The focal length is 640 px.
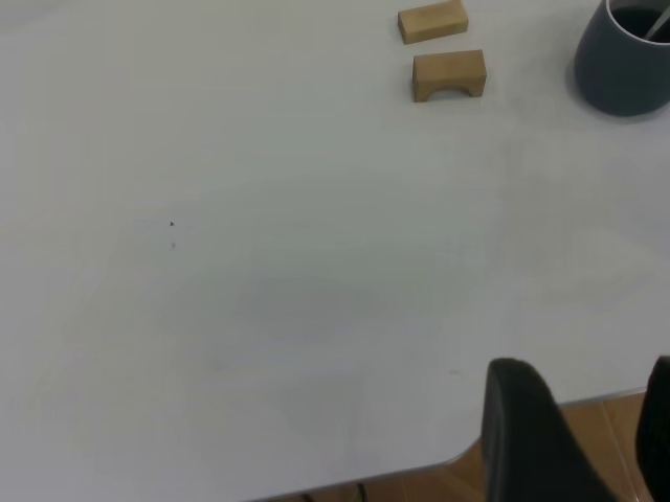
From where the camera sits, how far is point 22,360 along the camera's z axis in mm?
520

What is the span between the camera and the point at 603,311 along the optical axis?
50.2 cm

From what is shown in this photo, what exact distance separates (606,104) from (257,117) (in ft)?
1.05

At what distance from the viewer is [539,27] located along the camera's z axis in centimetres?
63.4

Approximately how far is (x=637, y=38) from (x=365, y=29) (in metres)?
0.26

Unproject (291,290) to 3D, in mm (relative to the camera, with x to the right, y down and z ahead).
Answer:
(-42, 26, 530)

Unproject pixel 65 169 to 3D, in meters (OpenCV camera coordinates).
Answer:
(-0.257, -0.083, 0.600)

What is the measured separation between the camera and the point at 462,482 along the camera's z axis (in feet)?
4.41

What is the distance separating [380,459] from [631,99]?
375 mm

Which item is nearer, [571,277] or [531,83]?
[571,277]

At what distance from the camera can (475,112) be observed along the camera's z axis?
0.59m

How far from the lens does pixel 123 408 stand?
0.50 m

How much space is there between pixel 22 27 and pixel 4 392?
40.0 cm

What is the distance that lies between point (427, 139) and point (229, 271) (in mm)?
215

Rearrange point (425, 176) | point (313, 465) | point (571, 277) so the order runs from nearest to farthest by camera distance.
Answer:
point (313, 465) < point (571, 277) < point (425, 176)

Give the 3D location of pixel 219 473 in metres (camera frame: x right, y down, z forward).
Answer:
(-0.090, 0.157, 0.470)

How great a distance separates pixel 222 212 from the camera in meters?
0.57

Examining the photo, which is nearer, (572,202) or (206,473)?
(206,473)

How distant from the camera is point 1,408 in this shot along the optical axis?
1.653 feet

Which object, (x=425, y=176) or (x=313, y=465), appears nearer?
(x=313, y=465)

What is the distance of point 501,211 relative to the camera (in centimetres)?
54.7

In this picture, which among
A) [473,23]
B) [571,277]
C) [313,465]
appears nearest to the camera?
[313,465]

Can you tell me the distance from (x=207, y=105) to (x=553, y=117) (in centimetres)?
32.4
